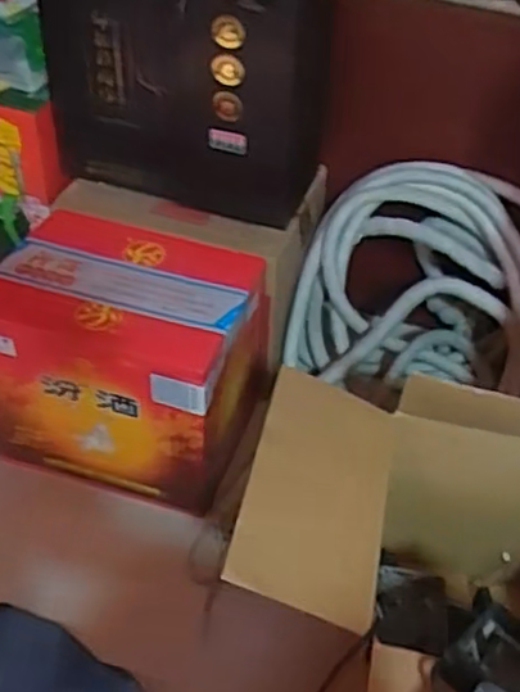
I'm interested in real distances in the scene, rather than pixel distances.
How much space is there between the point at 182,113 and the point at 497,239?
0.488m

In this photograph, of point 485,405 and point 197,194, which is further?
point 197,194

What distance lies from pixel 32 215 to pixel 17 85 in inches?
7.66

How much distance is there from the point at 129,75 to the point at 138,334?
1.194ft

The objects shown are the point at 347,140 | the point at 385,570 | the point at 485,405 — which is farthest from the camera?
the point at 347,140

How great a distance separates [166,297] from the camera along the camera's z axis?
1055mm

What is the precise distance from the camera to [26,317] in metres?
1.006

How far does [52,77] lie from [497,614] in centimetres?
90.6

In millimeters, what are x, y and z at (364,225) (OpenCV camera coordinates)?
(156, -181, 1200)

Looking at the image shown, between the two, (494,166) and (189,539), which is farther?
(494,166)

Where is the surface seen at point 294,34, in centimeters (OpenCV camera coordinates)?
(4.4, -39.9, 102.4)

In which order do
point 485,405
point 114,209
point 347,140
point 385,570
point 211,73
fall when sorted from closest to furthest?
point 485,405 < point 385,570 < point 211,73 < point 114,209 < point 347,140

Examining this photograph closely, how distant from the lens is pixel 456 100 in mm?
1214

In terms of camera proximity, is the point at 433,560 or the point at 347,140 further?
the point at 347,140

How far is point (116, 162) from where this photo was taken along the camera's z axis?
1.217 m

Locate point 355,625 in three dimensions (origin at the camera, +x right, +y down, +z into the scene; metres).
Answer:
(0.084, 0.244, 0.714)

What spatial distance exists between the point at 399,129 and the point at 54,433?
70.3 cm

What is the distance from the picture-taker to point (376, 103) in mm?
1263

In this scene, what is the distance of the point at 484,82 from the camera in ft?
3.825

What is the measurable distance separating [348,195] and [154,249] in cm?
28.2

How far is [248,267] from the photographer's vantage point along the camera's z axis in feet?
3.775

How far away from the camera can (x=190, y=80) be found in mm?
1068

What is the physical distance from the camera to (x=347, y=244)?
1.169 metres
